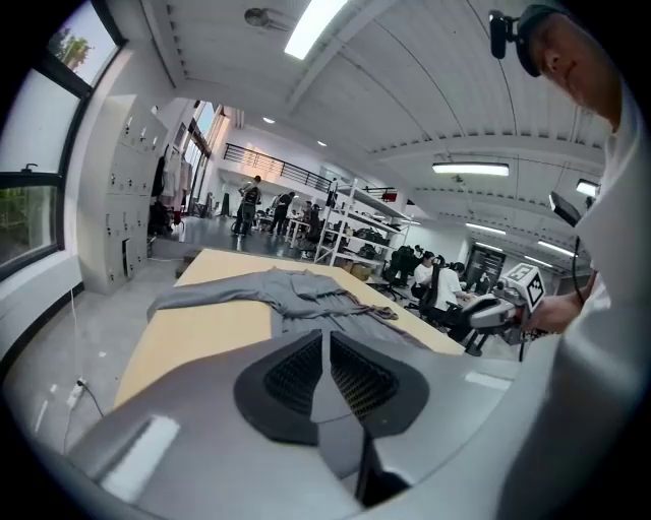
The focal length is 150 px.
The camera sees the point at (441, 193) at a depth of 3.24 m.
Looking at the point at (447, 178) and the point at (380, 316), what sits nearer the lens is the point at (380, 316).
The actual distance between the point at (380, 316) and the point at (458, 282) is close to 1.86 m.
In camera coordinates, the point at (456, 304) has a depth of 1.58 m.
